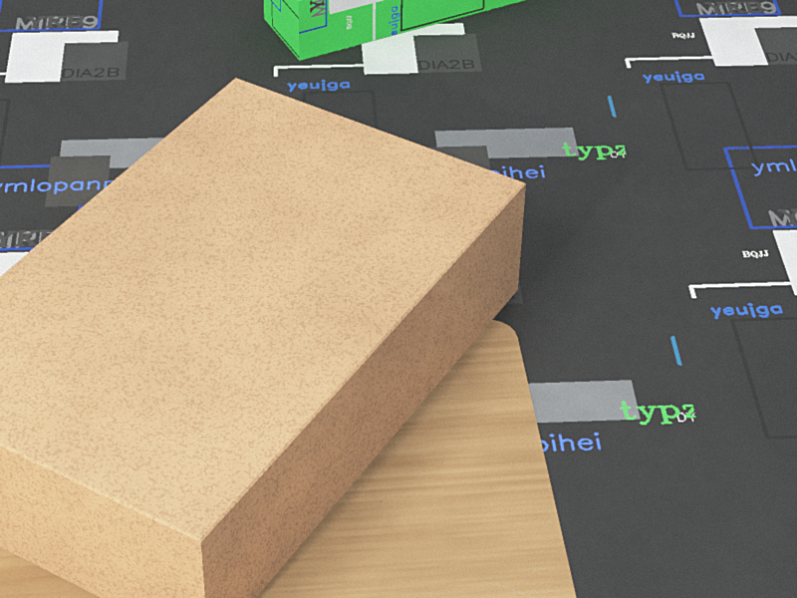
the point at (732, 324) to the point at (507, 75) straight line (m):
0.20
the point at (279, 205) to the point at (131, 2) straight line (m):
0.27
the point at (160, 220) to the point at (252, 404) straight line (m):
0.11
